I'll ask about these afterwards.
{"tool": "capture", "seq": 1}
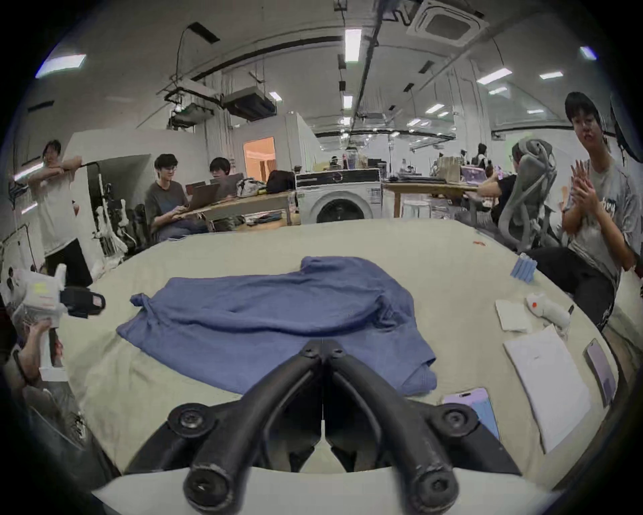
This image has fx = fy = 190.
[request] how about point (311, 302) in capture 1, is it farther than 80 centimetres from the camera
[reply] no
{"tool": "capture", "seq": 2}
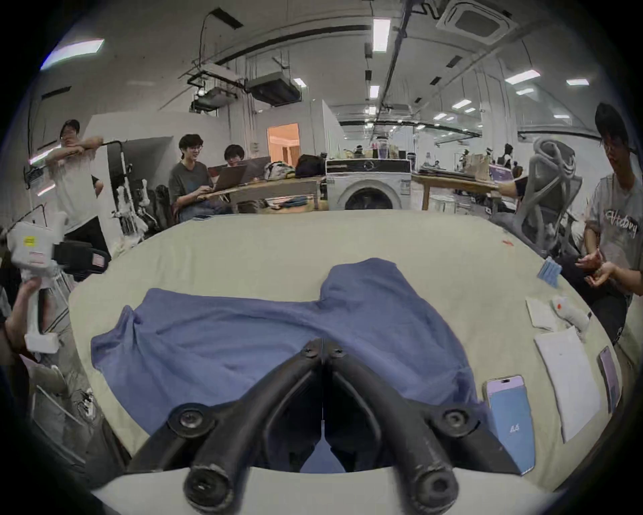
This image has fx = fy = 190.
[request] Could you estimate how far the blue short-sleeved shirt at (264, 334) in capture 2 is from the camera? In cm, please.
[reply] 26.4 centimetres
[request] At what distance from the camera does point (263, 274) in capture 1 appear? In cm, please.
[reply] 51.9 centimetres
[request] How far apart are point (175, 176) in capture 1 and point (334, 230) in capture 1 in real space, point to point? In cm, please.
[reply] 551.3 centimetres
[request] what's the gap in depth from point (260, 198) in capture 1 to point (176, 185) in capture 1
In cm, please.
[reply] 28.4 centimetres
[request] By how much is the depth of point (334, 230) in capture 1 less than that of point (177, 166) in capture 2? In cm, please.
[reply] 46.0 centimetres
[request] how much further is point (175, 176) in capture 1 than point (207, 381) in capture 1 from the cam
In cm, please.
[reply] 372.0 centimetres
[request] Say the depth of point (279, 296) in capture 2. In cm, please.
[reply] 36.8 centimetres
